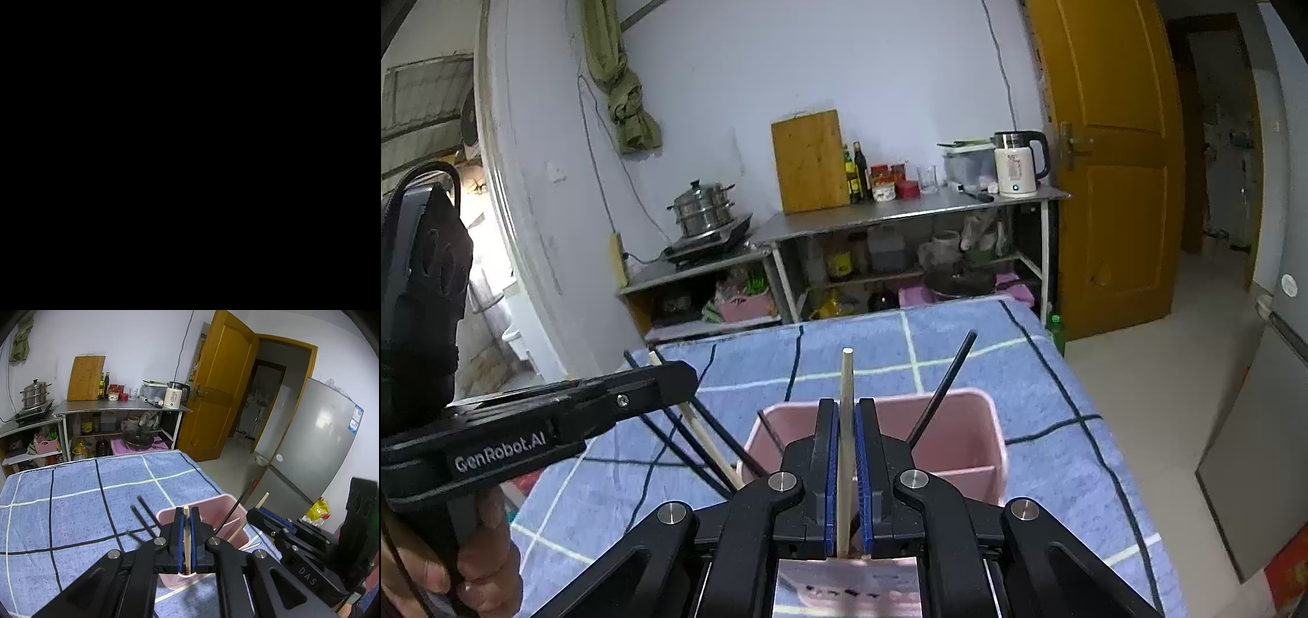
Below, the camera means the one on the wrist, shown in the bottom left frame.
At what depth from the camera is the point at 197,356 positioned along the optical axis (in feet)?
4.722

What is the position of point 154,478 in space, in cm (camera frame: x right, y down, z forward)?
(-11.0, 4.6, 46.2)

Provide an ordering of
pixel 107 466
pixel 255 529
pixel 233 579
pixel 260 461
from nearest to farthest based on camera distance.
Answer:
pixel 233 579 < pixel 255 529 < pixel 107 466 < pixel 260 461

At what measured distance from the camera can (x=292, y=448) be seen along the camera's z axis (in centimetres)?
88.4

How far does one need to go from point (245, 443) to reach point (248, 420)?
25.62 inches

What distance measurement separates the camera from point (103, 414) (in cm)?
119.1

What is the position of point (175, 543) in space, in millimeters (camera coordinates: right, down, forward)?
(-8, 45, 76)

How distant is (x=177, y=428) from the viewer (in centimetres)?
140.8

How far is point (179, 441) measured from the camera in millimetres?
1621

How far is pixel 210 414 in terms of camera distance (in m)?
1.650

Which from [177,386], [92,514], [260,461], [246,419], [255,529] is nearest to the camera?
[92,514]

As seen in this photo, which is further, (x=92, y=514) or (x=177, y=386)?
(x=177, y=386)

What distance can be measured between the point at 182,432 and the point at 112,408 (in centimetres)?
80.6

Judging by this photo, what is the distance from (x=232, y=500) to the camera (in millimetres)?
264

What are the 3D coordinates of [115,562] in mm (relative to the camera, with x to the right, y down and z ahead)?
(-36, 47, 54)

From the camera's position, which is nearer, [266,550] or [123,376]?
[266,550]

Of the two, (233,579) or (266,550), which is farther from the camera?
(266,550)

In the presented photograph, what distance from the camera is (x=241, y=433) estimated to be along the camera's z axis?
11.852 ft

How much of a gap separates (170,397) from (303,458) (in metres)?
1.139

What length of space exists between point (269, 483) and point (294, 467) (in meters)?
0.253

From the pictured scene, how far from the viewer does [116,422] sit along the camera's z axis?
1340 mm

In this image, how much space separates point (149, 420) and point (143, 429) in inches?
4.33

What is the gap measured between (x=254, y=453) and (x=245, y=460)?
59.4cm
